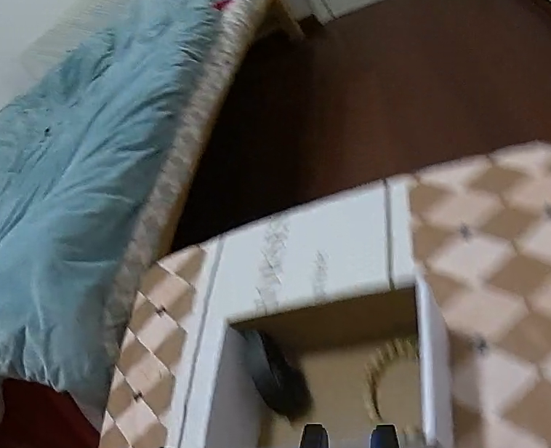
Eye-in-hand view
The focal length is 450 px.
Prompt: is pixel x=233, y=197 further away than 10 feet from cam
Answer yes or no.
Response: no

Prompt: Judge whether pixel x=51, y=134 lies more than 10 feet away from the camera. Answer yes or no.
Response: no

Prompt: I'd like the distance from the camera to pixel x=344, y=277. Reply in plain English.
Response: 1.4 feet.

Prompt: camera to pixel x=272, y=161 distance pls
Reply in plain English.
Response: The depth is 5.1 feet.

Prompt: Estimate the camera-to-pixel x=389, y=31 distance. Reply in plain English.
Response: Roughly 6.1 feet.

